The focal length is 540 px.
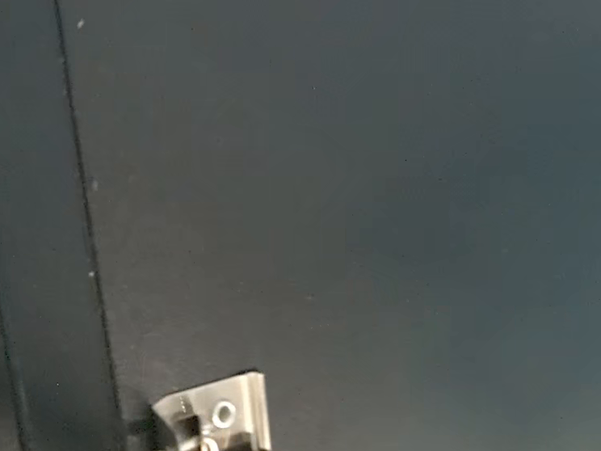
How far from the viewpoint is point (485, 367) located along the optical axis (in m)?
0.18

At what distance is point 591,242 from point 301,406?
143 mm

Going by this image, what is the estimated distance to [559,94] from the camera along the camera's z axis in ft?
0.69

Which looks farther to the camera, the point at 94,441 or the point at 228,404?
the point at 228,404

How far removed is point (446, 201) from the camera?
16.8 cm

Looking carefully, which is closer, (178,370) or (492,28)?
(178,370)

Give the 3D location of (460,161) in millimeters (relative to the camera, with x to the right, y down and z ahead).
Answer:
(43, -15, 173)

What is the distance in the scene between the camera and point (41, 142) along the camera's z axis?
0.09 m

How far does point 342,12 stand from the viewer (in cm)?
14.3

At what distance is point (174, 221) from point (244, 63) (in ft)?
0.12

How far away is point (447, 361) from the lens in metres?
0.17

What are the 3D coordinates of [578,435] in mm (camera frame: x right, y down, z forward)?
(99, 74, 220)

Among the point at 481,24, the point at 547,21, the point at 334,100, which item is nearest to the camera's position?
the point at 334,100

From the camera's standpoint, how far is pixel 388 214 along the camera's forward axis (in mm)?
151

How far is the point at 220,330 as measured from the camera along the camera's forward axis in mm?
114

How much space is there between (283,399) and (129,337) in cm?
4.3

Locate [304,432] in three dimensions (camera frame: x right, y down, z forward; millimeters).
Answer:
(1, 47, 128)

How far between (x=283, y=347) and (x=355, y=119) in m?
0.06

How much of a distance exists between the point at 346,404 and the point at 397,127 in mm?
68

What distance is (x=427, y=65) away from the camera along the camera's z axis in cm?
16.4

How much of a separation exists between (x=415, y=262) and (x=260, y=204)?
5.5 centimetres

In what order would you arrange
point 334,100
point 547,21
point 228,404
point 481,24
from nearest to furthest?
point 228,404, point 334,100, point 481,24, point 547,21
